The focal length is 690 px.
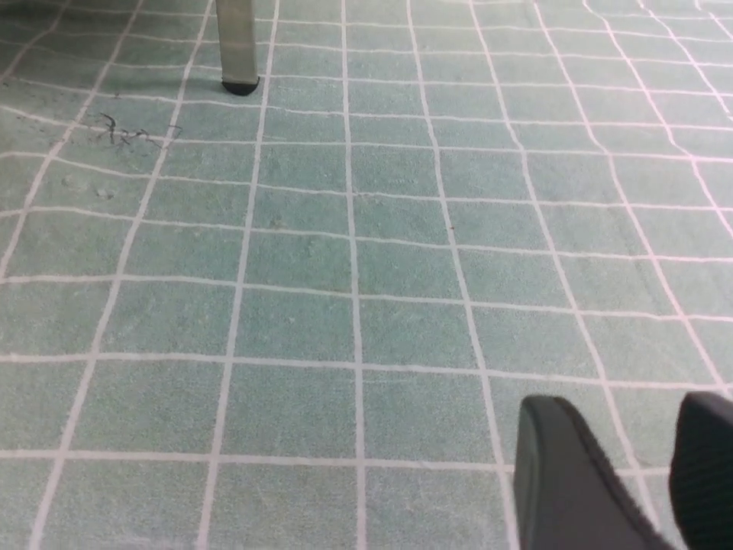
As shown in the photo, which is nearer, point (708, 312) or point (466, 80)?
point (708, 312)

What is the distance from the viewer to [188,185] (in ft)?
1.116

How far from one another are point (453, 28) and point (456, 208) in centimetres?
20.5

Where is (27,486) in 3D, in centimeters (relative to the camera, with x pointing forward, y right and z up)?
(21.9, -10.9, -6.9)

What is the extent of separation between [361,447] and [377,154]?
182 mm

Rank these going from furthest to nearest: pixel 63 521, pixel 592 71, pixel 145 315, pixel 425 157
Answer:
pixel 592 71, pixel 425 157, pixel 145 315, pixel 63 521

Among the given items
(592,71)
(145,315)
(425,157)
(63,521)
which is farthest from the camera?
(592,71)

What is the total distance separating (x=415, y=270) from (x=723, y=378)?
0.130 meters

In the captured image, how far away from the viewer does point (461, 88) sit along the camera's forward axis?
0.434m

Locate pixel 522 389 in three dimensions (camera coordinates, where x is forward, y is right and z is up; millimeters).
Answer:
(268, 60, -44)

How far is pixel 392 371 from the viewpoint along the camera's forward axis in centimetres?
26.8

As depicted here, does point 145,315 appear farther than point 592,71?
No

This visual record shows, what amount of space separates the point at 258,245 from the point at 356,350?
0.243ft

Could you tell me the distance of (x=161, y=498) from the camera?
0.725 feet

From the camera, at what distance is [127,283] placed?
0.947ft

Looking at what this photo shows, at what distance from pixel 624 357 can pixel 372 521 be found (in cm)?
12.7

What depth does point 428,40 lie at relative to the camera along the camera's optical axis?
1.566 feet

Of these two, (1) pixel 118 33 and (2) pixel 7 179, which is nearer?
(2) pixel 7 179

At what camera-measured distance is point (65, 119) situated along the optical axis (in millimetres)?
372

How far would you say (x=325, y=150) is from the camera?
0.374 m

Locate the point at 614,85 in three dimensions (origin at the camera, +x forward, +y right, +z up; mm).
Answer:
(452, 157, 120)

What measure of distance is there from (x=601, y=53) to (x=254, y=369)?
0.352 m

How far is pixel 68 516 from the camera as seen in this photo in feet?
0.700
